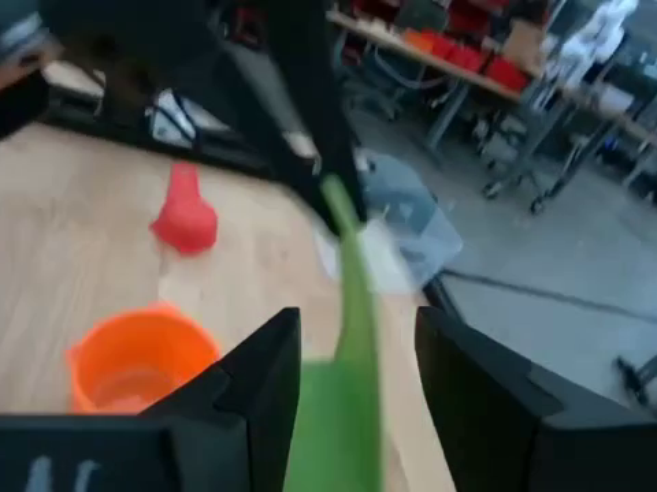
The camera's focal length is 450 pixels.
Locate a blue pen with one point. No blue pen in view, so I can't say.
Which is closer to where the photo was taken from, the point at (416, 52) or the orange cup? The orange cup is closer.
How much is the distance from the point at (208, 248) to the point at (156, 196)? Close to 8.7 centimeters.
